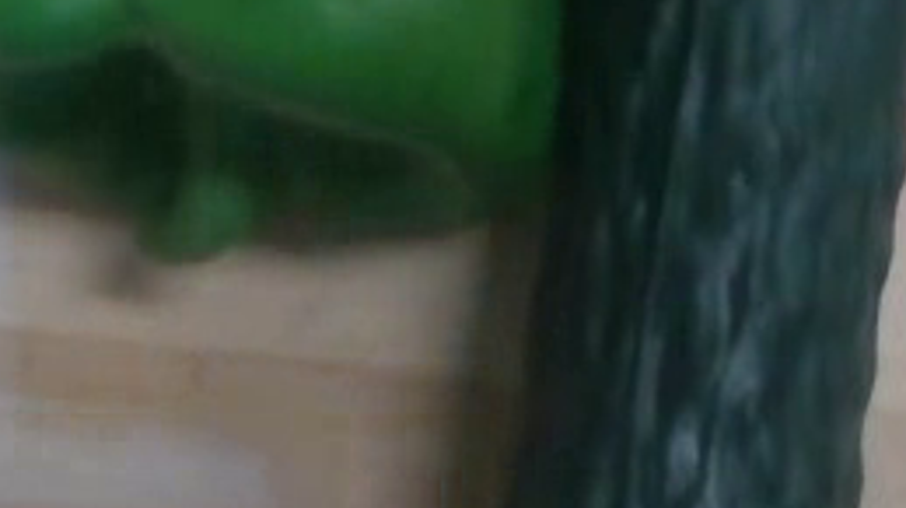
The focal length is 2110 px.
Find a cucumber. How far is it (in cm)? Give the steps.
Location: (739, 324)
Edge pixels: (544, 237), (883, 289)
Apparent size = sqrt((883 - 544)^2 + (289 - 237)^2) = 343 px
Real size: about 3.2 cm
Depth = focal length * real size / apparent size = 2110 * 3.2 / 343 = 19.7 cm
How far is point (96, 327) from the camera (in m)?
0.231
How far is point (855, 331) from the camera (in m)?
0.198
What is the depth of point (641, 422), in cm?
19.3
